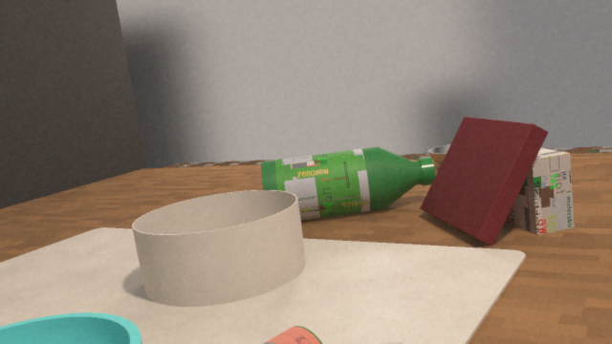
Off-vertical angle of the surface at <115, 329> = 2°
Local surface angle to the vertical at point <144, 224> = 0°
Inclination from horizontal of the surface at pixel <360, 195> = 74°
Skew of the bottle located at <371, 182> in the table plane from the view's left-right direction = 1°
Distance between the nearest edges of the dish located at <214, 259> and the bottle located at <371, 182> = 0.060 metres
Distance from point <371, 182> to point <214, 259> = 0.236 metres
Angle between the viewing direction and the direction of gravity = 80°
